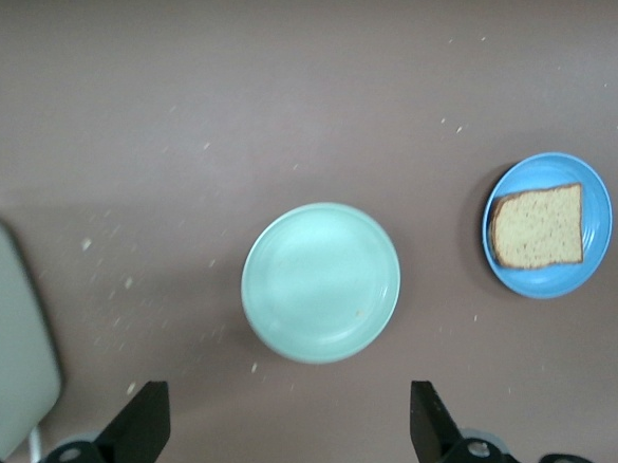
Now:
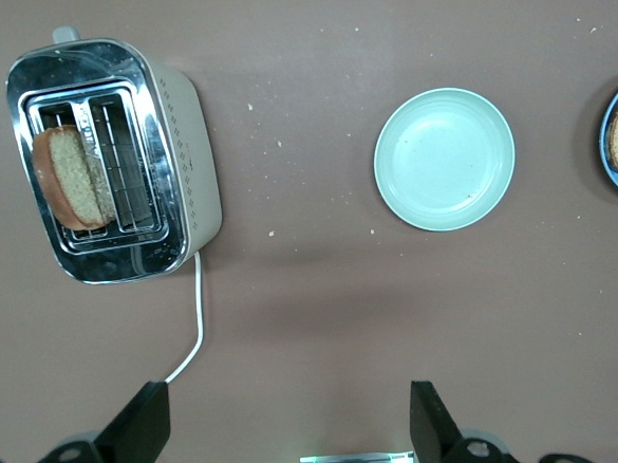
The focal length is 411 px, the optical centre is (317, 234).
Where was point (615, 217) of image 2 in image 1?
[511, 313]
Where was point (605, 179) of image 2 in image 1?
[494, 278]
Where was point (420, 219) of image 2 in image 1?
[309, 349]
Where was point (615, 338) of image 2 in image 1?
[531, 437]
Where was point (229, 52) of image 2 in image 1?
[52, 182]
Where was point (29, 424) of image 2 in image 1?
out of view
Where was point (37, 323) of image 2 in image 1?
out of view
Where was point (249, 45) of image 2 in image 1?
[77, 173]
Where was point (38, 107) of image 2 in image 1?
out of view
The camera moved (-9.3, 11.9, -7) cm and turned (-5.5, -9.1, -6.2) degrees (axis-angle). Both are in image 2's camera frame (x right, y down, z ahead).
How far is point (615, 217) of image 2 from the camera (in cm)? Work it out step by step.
Match in image 1: (511, 313)
Lens distortion: small
With the camera's turn undone = (511, 313) rotated by (5.5, 9.1, 6.2) degrees = (585, 304)
Disparity in y = 304 - 217 = 87 px
Pixels from centre = 304 - 234 = 70 px
Depth = (focal length · move down - pixels from centre · move ahead) / disparity = (411 · 11.9 - 70 · (-7)) / 87 = (4890.9 - (-490)) / 87 = 5380.9 / 87 = 61.8 cm
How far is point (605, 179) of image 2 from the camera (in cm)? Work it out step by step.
Match in image 1: (494, 278)
Lens distortion: small
With the camera's turn undone = (494, 278) rotated by (5.5, 9.1, 6.2) degrees = (571, 264)
Disparity in y = 264 - 179 = 85 px
Pixels from centre = 264 - 234 = 30 px
Depth = (focal length · move down - pixels from centre · move ahead) / disparity = (411 · 11.9 - 30 · (-7)) / 85 = (4890.9 - (-210)) / 85 = 5100.9 / 85 = 60.0 cm
